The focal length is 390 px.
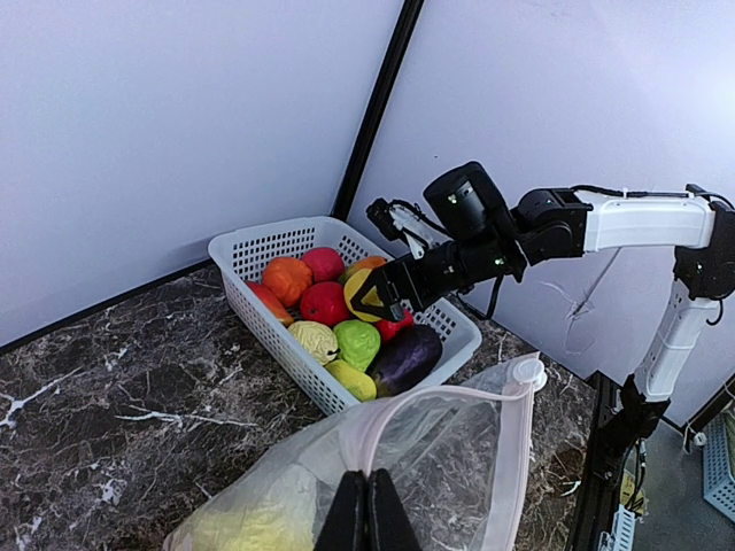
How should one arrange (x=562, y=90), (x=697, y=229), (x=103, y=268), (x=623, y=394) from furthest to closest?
(x=562, y=90)
(x=623, y=394)
(x=103, y=268)
(x=697, y=229)

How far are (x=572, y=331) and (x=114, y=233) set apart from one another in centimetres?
88.0

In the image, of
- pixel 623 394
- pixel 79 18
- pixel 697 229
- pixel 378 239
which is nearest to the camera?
pixel 79 18

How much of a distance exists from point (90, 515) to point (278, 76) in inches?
25.86

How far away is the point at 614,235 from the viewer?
36.2cm

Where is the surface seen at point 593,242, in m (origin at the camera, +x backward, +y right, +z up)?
(-0.367, 0.250, 0.037)

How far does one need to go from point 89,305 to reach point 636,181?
0.964 metres

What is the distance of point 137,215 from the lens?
20.00 inches

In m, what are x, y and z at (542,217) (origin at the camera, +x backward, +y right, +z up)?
(-0.369, 0.188, 0.061)

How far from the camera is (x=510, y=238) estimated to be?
0.389 meters

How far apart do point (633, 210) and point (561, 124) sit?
1.264 ft

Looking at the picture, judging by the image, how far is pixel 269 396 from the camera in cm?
47.6

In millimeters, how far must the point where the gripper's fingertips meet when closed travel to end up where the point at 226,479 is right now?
349

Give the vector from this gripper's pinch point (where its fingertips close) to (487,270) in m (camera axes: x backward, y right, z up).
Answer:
(-0.325, 0.140, 0.062)

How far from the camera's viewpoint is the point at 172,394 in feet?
1.405

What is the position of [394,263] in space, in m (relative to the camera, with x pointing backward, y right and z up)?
(-0.447, 0.042, 0.016)

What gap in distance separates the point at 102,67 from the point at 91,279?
0.299m

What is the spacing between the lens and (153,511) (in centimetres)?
30.7

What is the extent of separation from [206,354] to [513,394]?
0.437 meters

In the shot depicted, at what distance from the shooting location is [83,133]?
37.1 centimetres

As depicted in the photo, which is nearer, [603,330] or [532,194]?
[532,194]

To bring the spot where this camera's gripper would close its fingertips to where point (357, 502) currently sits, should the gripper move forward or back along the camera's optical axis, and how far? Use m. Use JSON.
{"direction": "back", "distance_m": 0.017}

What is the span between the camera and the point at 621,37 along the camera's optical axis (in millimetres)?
518

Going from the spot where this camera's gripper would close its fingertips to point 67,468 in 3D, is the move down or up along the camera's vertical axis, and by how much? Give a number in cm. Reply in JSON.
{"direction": "down", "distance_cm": 14.6}

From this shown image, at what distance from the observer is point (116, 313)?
1.603ft

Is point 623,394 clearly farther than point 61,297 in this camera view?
Yes

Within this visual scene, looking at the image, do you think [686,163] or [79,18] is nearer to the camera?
[79,18]
